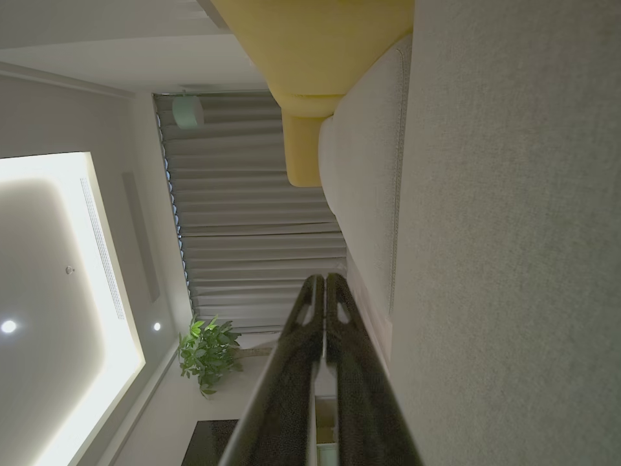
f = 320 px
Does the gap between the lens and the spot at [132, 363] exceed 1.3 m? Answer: yes
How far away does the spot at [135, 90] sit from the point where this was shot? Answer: Its depth is about 3.30 m.
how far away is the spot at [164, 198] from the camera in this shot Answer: Around 3.81 m.
